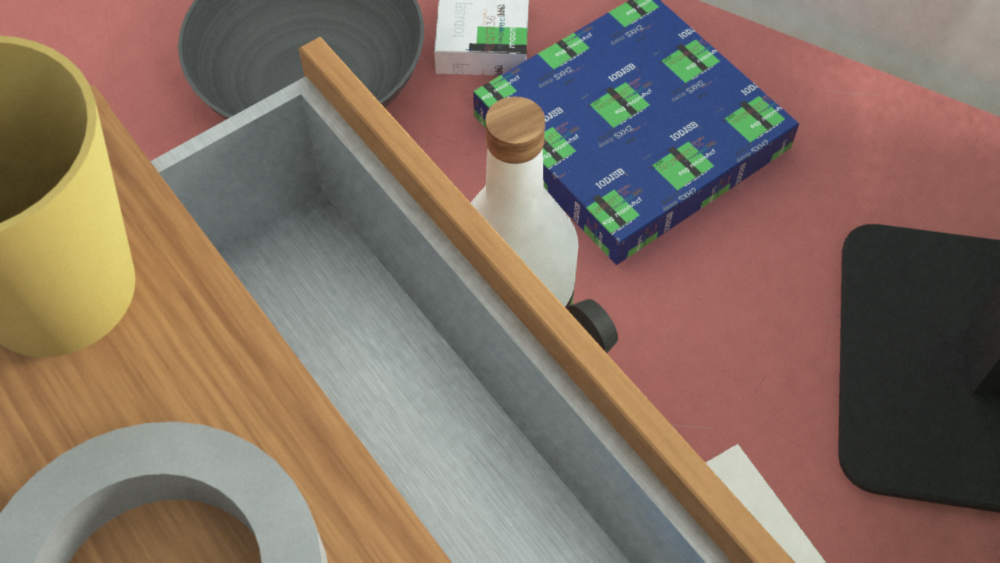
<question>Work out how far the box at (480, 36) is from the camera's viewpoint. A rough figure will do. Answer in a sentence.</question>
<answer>That's 999 millimeters.</answer>
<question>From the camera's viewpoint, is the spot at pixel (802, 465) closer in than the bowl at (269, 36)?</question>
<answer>Yep.</answer>
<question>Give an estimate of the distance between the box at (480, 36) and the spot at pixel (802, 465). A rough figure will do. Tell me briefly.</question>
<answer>Looks like 433 millimeters.</answer>
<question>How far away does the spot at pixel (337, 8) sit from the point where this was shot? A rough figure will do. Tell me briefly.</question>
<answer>Close to 1030 millimeters.</answer>
